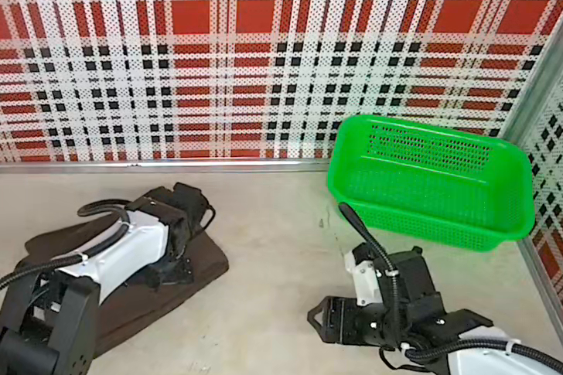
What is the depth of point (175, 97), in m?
1.174
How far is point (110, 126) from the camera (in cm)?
124.0
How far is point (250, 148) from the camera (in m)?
1.293
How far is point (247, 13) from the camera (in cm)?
102.4
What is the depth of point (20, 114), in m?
1.196
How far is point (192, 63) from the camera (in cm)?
110.5
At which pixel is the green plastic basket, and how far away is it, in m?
(457, 186), 1.195 m
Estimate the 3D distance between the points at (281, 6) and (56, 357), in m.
0.741
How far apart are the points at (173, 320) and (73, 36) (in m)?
0.554
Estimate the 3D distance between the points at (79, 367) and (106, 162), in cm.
77.3
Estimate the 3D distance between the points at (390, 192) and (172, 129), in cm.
48.4
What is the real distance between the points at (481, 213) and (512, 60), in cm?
29.9
